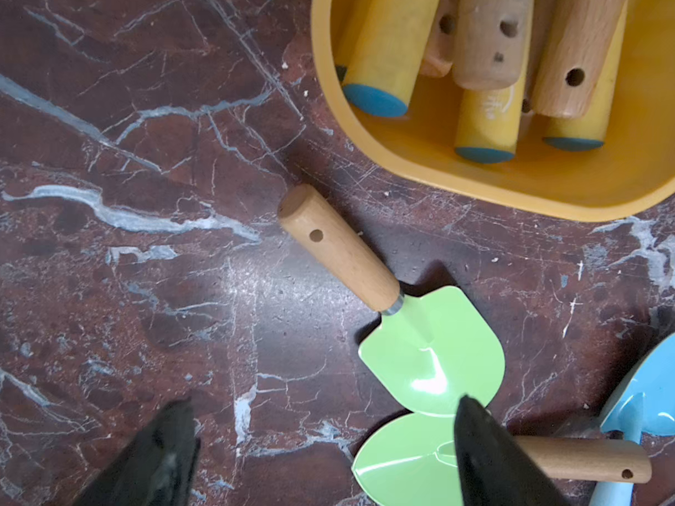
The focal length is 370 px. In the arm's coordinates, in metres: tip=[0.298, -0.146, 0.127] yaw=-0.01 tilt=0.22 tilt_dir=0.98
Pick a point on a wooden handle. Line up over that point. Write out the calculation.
Wooden handle: pixel (310, 220)
Where the gripper would land: (296, 241)
Gap right in the image ≈ 0.005 m
Gap up in the image ≈ 0.024 m
Image right, in the arm's axes = (cos(yaw), sin(yaw)) = (cos(-0.01), sin(-0.01)) = (1.000, -0.010)
Image up, in the arm's axes = (-sin(yaw), cos(yaw)) = (0.010, 1.000)
Move = gap right × image right + gap up × image up = 0.005 × (1.000, -0.010) + 0.024 × (0.010, 1.000) = (0.005, 0.024) m
New position = tip + move = (0.298, -0.146) + (0.005, 0.024) = (0.303, -0.122) m
Length of the move = √(0.005² + 0.024²) = 0.025 m
Lined up before the move (within 0.02 m)? 0.025 ≥ 0.02, so no
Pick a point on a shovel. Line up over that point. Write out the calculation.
Shovel: pixel (432, 354)
Where the gripper would land: (296, 241)
Gap right in the image ≈ 0.081 m
Gap up in the image ≈ -0.070 m
Image right, in the arm's axes = (cos(yaw), sin(yaw)) = (cos(-0.01), sin(-0.01)) = (1.000, -0.010)
Image up, in the arm's axes = (-sin(yaw), cos(yaw)) = (0.010, 1.000)
Move = gap right × image right + gap up × image up = 0.081 × (1.000, -0.010) + (-0.070) × (0.010, 1.000) = (0.080, -0.071) m
New position = tip + move = (0.298, -0.146) + (0.080, -0.071) = (0.378, -0.217) m
Length of the move = √(0.080² + (-0.071)²) = 0.107 m
Lined up before the move (within 0.02 m)? 0.107 ≥ 0.02, so no
